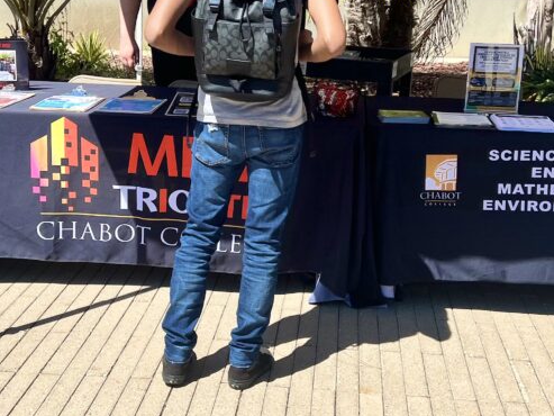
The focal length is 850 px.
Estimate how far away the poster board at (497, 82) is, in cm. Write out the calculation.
Edge pixels: (491, 43), (491, 113)
Physical size ~ 34.4 cm
Size in the image = 113 - 43 = 70 px
Distance = focal length * physical size / size in the image = 850 * 34.4 / 70 = 417.7 cm
